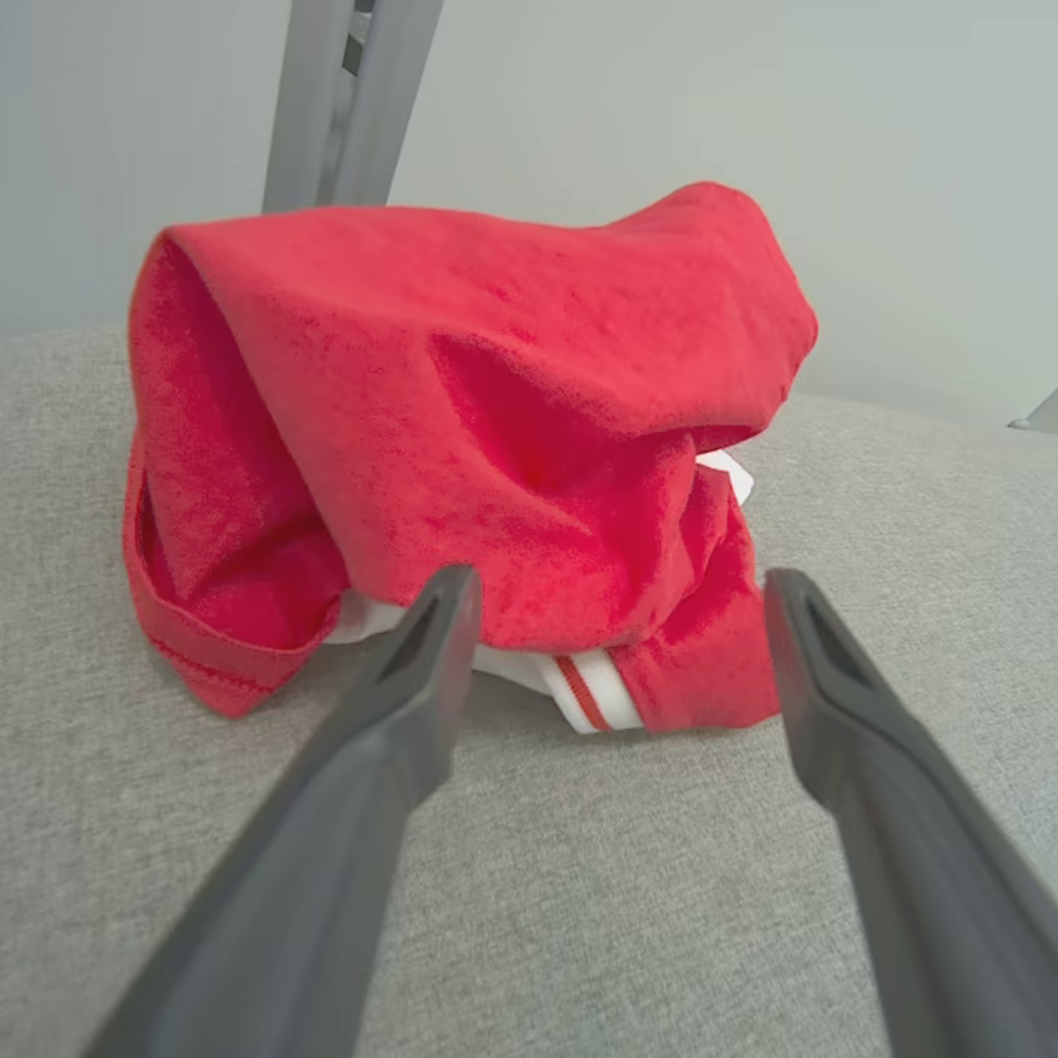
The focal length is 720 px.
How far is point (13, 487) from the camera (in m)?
0.19
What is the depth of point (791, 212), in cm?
61.9
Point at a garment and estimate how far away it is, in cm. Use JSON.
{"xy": [441, 387], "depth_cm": 12.6}
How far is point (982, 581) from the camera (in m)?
0.34
